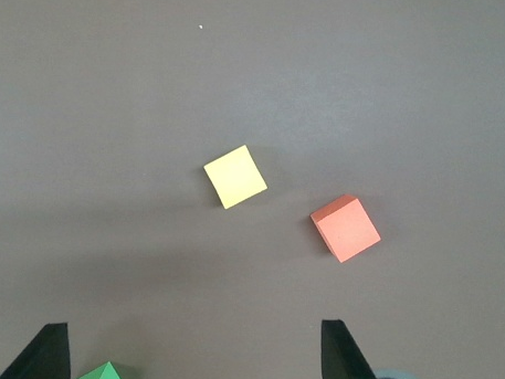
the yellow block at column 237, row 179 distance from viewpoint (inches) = 21
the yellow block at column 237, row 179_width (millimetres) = 57
